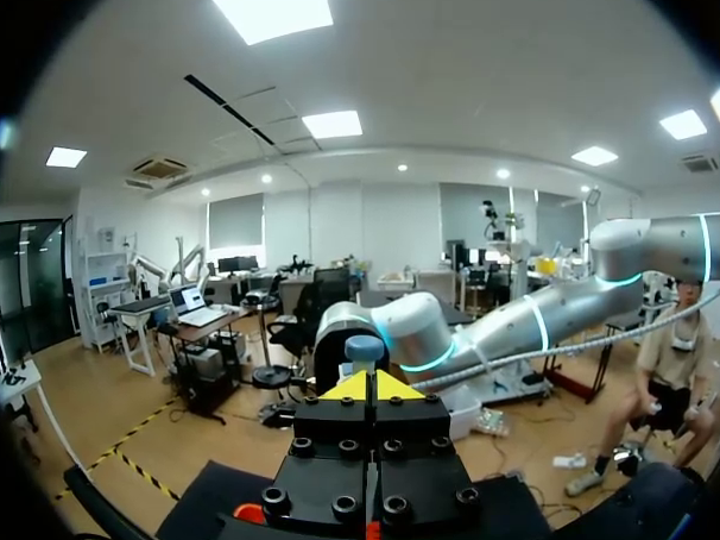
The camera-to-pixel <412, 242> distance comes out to 4.91 m.
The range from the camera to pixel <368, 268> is 4.97 m.
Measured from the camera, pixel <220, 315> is 1.73 m away.
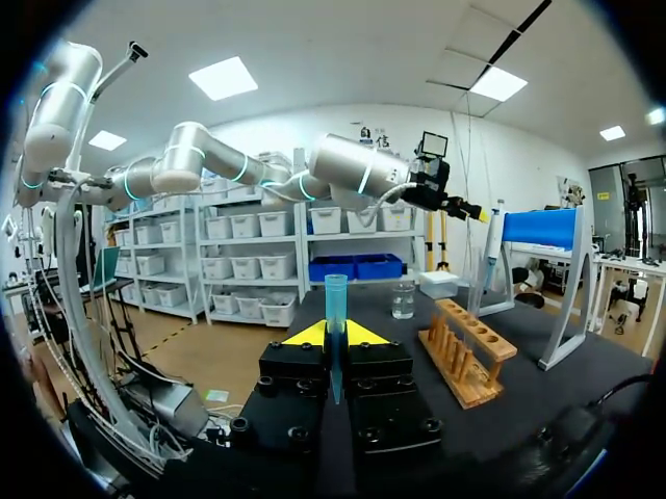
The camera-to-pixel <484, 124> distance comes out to 2.40 m.
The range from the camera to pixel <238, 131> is 2.49 m.
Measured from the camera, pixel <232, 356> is 1.51 m away.
